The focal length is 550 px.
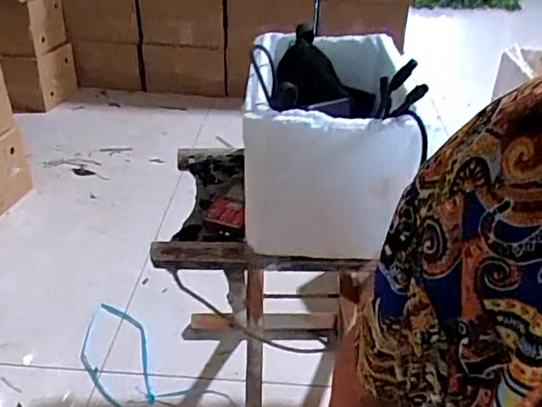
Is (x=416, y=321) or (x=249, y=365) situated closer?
(x=416, y=321)

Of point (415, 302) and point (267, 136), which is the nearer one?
point (415, 302)

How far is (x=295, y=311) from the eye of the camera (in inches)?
42.85

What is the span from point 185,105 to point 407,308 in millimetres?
2586

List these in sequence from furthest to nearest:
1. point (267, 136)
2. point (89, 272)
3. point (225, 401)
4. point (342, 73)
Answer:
point (89, 272)
point (225, 401)
point (342, 73)
point (267, 136)

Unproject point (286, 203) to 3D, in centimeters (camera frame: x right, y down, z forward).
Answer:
(1.6, 0.0, 56.2)

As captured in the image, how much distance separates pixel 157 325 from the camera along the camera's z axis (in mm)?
1124

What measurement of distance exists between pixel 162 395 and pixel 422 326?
76.3 centimetres

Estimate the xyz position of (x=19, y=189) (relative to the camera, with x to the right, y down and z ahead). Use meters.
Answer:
(-0.717, -0.039, 1.573)

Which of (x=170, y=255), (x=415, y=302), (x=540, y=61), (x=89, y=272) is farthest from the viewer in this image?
(x=540, y=61)

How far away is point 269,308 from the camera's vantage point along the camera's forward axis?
1100mm

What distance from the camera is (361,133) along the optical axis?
55.1 centimetres

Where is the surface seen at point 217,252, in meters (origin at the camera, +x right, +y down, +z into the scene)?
(-0.064, 0.058, 0.655)

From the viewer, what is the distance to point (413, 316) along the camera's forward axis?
0.996ft

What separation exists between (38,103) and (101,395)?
82.15 inches

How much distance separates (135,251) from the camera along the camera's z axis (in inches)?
53.18

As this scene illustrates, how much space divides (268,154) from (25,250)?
0.979 m

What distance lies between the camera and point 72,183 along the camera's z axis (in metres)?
1.729

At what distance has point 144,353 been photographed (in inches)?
41.25

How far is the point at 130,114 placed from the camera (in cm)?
248.1

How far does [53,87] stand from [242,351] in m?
2.016

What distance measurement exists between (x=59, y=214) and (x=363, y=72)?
105.0 cm

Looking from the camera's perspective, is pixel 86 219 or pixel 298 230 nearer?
pixel 298 230
